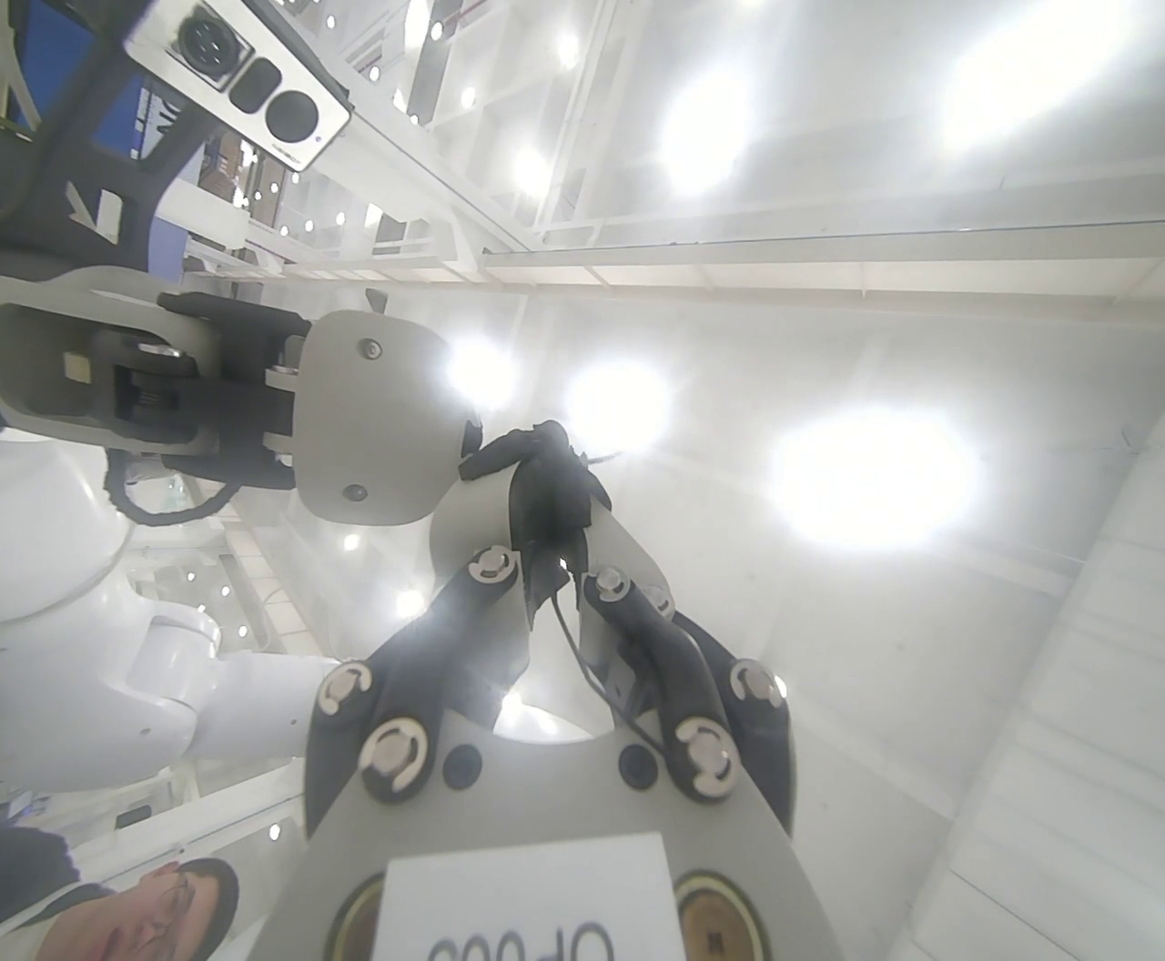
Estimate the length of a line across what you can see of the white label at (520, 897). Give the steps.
Real span ≈ 3.6 cm
Endpoints: (383, 897), (673, 897)
Apparent span = 673 - 383 = 290 px
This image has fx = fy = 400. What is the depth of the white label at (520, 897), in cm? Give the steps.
Distance from the camera = focal length * real span / apparent span = 400 * 3.6 / 290 = 5.0 cm
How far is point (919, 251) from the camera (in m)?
3.40
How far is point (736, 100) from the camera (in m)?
3.82
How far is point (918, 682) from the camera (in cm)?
401.2
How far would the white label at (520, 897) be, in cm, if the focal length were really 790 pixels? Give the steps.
Distance from the camera = focal length * real span / apparent span = 790 * 3.6 / 290 = 9.8 cm
